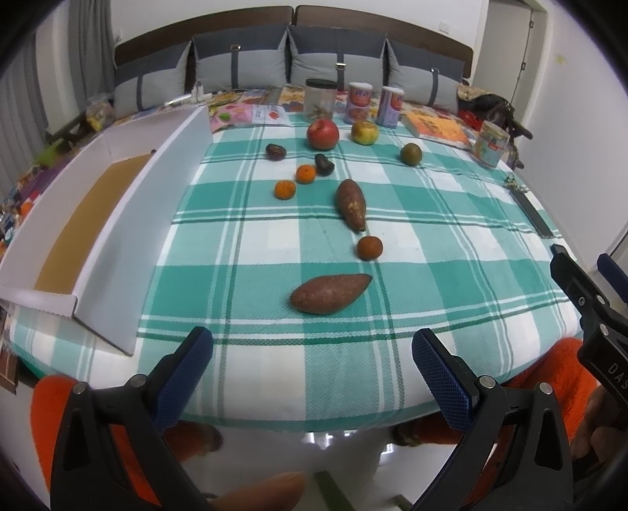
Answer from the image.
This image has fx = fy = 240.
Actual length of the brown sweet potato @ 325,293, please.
2.9 inches
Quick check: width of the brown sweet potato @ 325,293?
1.5 inches
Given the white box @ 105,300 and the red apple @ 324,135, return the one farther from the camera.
the red apple
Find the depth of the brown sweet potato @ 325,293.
9.1 inches
